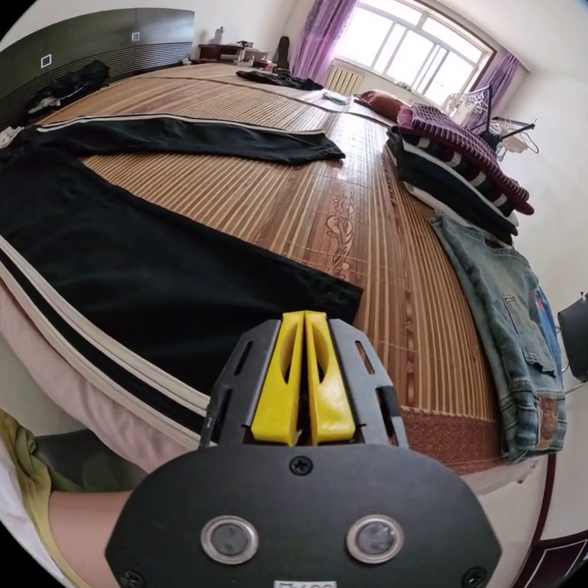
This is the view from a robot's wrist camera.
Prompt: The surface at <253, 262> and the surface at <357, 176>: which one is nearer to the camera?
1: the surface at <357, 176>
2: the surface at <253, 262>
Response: 2

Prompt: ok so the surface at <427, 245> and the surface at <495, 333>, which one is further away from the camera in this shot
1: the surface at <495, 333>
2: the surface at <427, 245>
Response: 2

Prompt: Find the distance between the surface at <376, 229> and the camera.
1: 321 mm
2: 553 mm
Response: 1

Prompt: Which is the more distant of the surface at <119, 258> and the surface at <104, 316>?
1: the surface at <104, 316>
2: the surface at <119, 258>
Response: 2

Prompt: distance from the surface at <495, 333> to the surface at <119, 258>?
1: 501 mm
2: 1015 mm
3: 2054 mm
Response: 1

